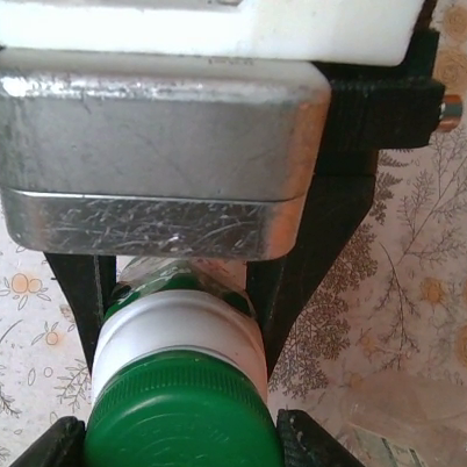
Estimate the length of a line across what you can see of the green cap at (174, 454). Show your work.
Actual span ≈ 3.6 cm
Edge pixels: (85, 454), (281, 454)
Span in pixels = 281 - 85 = 196 px
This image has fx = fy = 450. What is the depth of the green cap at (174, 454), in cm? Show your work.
Distance from the camera = focal length · actual span / span in pixels = 450 · 3.6 / 196 = 8.3 cm
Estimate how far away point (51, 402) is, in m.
0.300
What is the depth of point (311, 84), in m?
0.049
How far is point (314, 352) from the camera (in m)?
0.327
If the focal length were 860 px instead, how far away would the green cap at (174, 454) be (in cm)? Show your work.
Distance from the camera = focal length · actual span / span in pixels = 860 · 3.6 / 196 = 15.8 cm
